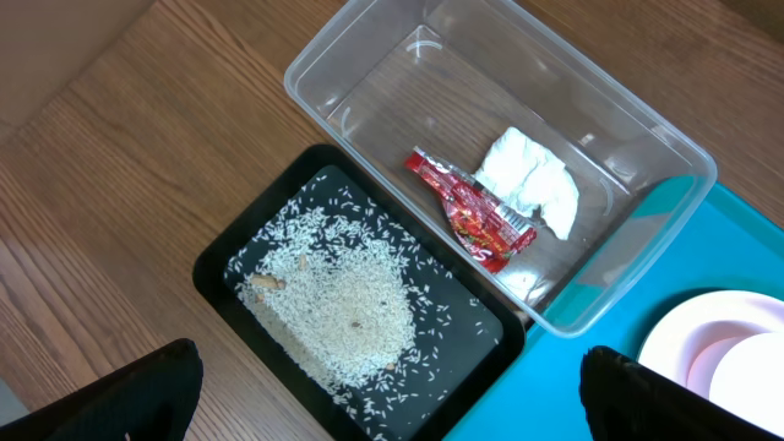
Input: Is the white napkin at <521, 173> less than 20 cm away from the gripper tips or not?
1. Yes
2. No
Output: 2
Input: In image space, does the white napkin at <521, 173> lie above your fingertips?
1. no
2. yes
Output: 2
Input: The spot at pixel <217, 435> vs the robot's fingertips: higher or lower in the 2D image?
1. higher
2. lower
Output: 2
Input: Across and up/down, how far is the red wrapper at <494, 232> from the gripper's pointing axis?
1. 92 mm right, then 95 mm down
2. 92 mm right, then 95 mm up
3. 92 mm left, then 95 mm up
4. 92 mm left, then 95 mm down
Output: 1
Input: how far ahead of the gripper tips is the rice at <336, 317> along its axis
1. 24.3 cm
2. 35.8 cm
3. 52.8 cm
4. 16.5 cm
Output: 1
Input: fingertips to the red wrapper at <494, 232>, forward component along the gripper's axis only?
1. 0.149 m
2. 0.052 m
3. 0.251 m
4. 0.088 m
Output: 3
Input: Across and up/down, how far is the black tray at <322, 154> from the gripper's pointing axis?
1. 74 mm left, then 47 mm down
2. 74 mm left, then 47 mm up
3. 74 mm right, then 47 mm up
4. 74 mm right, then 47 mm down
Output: 1
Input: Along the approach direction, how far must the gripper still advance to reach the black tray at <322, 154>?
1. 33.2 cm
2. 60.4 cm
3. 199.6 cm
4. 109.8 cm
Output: 1
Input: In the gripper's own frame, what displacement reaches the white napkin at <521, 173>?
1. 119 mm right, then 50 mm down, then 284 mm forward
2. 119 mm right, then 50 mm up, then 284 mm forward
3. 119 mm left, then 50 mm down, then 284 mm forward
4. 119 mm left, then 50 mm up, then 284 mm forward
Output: 1
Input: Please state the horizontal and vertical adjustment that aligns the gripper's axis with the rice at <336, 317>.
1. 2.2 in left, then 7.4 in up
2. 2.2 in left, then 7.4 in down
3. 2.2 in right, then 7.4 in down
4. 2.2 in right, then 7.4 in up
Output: 2
